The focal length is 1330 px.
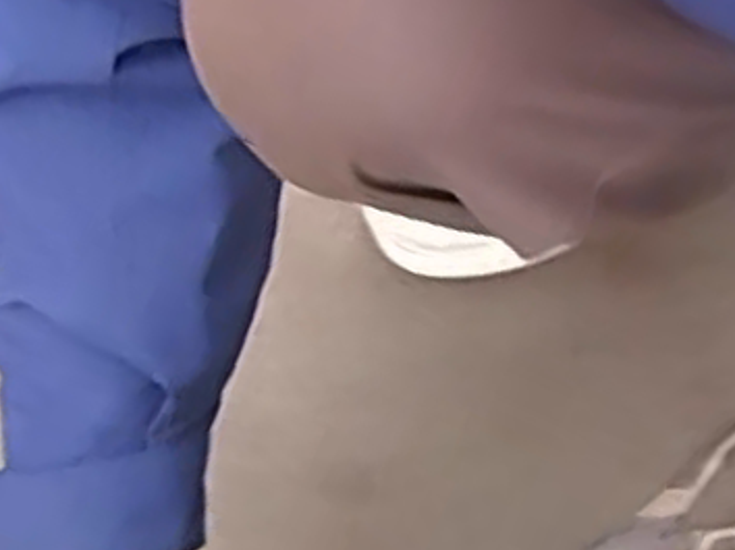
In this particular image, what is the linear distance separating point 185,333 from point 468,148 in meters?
0.165

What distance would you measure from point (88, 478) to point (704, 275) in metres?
0.421

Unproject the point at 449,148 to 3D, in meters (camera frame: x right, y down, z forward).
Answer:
(0.021, -0.033, 0.345)

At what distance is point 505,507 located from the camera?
754mm

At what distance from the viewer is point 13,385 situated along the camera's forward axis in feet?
1.633

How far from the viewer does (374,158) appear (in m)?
0.354

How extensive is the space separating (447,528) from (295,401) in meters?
0.113

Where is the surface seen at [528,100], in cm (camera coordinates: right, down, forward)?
(4.2, -4.5, 34.1)

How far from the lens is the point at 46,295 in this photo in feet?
1.549

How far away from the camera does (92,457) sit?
1.619 ft

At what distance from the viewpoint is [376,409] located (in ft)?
2.540

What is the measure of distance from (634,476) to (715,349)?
0.089 meters

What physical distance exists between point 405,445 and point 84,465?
301 millimetres

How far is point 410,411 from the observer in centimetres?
77.2

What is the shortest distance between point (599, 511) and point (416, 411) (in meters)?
0.119

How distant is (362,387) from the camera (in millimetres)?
778

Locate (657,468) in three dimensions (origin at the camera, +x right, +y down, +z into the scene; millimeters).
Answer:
(165, 110, 751)

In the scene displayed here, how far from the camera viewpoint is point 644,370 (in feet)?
2.523
